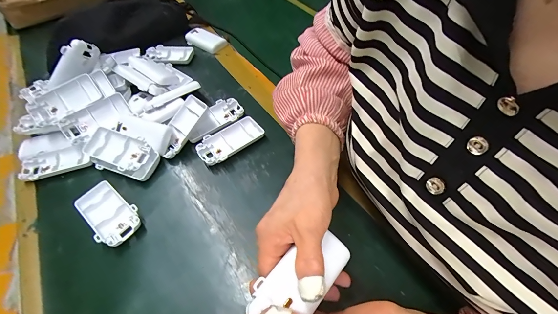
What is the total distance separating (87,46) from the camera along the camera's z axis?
42.8 centimetres

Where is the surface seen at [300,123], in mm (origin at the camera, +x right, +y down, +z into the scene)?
(22, -34, 287)

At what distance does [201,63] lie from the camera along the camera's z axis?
1.786 feet

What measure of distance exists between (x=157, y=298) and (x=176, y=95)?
288 mm

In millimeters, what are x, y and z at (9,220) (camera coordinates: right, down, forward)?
(-344, 81, 358)

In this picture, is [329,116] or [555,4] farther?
[329,116]

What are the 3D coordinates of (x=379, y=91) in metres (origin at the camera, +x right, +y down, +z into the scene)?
(0.089, -0.058, 0.247)

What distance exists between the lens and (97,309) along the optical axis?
11.31 inches

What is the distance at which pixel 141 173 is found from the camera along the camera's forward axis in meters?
0.38

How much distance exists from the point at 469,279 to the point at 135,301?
0.30m

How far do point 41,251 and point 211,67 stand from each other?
1.228 ft

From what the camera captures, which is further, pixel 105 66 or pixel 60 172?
pixel 105 66

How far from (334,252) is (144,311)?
0.666ft

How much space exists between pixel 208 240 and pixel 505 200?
0.28m

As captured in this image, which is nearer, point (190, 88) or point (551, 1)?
point (551, 1)

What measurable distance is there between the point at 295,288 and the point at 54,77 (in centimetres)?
45.3

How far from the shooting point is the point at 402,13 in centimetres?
21.3

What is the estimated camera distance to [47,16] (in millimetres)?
763

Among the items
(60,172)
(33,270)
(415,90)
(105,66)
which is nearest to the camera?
(415,90)

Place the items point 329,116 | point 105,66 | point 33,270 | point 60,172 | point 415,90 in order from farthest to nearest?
1. point 105,66
2. point 60,172
3. point 33,270
4. point 329,116
5. point 415,90

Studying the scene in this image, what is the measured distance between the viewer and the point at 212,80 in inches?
19.68

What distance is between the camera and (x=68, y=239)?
1.118 ft

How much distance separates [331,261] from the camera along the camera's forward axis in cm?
23.4
